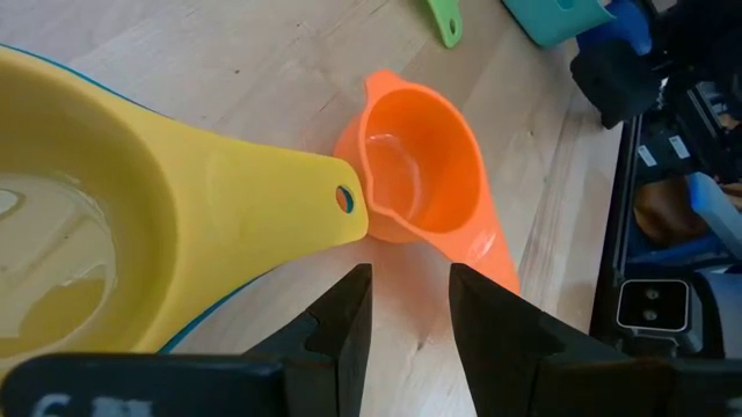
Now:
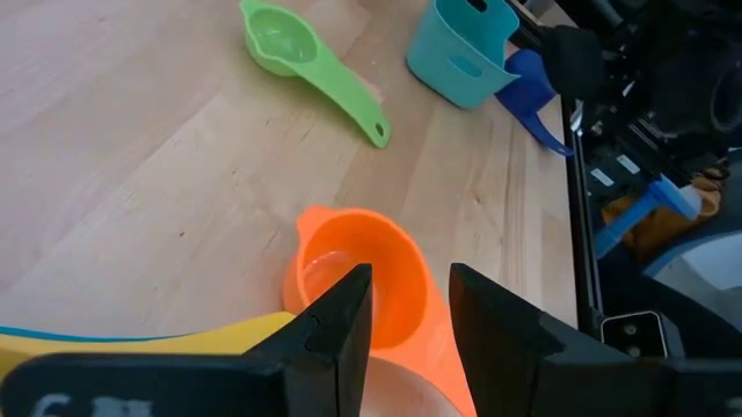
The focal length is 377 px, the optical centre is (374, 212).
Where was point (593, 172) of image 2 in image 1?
[639, 148]
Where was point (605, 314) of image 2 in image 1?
[627, 277]
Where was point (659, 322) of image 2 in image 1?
[686, 293]
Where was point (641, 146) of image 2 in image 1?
[699, 129]
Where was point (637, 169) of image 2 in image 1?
[686, 154]
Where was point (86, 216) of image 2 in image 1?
[142, 20]
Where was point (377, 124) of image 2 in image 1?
[451, 20]
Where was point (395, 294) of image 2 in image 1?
[443, 192]
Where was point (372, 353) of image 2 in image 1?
[421, 232]
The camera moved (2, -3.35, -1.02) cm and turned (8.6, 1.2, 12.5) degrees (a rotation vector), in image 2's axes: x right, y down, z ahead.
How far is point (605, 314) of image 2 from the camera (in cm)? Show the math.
Same point in image 1: (627, 277)
Lens distortion: small
Without the rotation = (627, 277) rotated by (-8.6, -1.2, -12.5) degrees = (637, 278)
Shift in y = 278 - 314 = -36 px
Pixels from centre = 278 - 212 = 66 px
Depth = (focal length * move down - pixels from centre * move ahead) / shift = (377 * (-3.35) - 66 * (-1.02)) / (-36) = (-1262.95 - (-67.32)) / (-36) = -1195.63 / (-36) = 33.2 cm
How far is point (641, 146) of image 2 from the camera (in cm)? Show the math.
Same point in image 1: (699, 129)
Lens distortion: small
Without the rotation = (699, 129) rotated by (-8.6, -1.2, -12.5) degrees = (657, 124)
Shift in y = 124 - 146 = -22 px
Pixels from centre = 124 - 212 = -88 px
Depth = (focal length * move down - pixels from centre * move ahead) / shift = (377 * (-3.35) - (-88) * (-1.02)) / (-22) = (-1262.95 - 89.76) / (-22) = -1352.71 / (-22) = 61.5 cm
